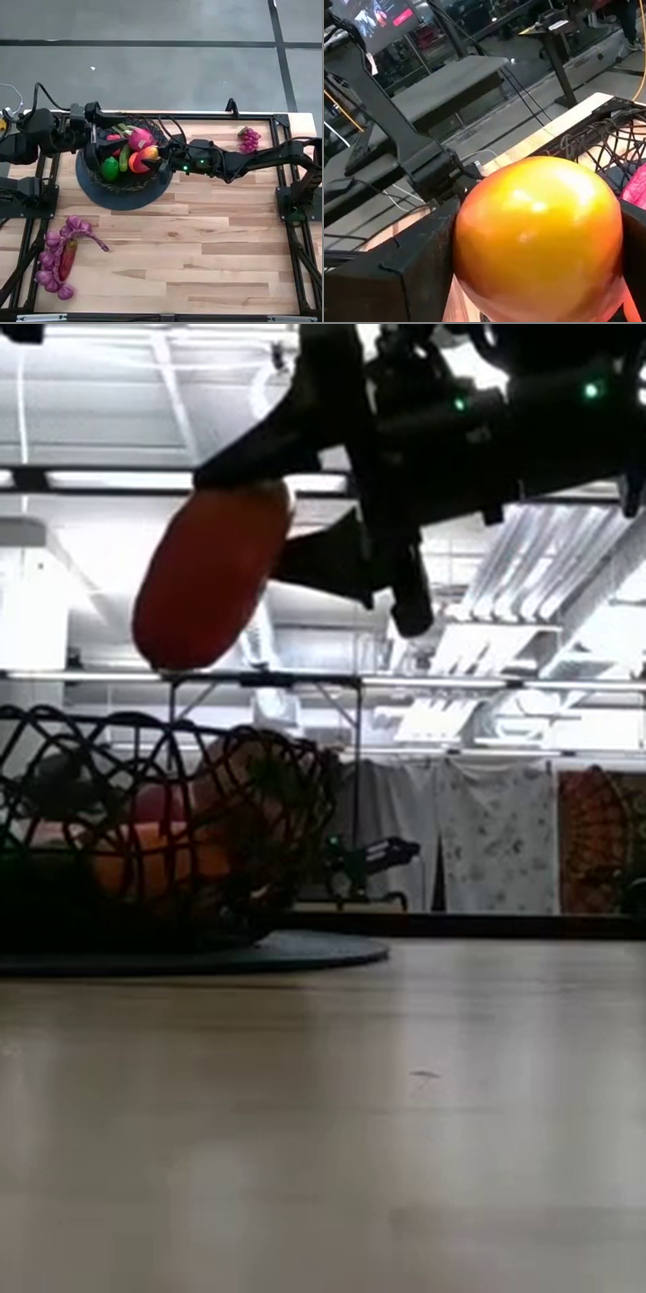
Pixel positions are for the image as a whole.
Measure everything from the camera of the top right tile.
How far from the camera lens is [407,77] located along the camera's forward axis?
130.32 inches

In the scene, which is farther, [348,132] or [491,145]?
[348,132]

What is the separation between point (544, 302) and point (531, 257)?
13 millimetres

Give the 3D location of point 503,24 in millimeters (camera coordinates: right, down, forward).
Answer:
(218, -1586, 3339)

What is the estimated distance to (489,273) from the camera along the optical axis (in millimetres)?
80

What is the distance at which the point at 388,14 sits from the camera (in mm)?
851

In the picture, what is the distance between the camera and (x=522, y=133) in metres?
2.761

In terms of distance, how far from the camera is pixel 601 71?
9.704 feet

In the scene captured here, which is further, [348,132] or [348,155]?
[348,132]

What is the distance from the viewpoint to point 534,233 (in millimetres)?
77

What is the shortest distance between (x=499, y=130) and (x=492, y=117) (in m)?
0.467

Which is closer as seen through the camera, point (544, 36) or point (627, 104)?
point (627, 104)

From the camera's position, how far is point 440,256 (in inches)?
3.29

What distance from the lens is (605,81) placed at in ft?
8.996

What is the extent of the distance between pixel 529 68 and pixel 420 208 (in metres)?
3.246

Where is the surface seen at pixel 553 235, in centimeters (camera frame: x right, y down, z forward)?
(1.8, 2.0, 7.6)

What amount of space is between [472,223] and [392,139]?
0.405 meters
